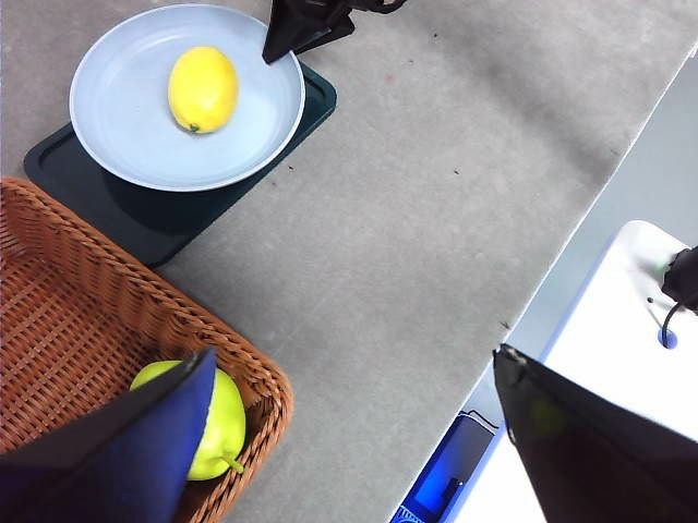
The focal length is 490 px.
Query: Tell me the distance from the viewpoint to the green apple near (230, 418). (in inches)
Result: Approximately 12.1 inches.
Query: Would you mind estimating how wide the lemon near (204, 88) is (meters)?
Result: I'd estimate 0.061 meters.
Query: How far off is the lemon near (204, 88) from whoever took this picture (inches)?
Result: Looks like 17.0 inches.
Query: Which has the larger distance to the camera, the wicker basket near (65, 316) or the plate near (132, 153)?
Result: The plate is further.
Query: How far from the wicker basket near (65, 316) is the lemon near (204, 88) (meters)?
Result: roughly 0.219 meters
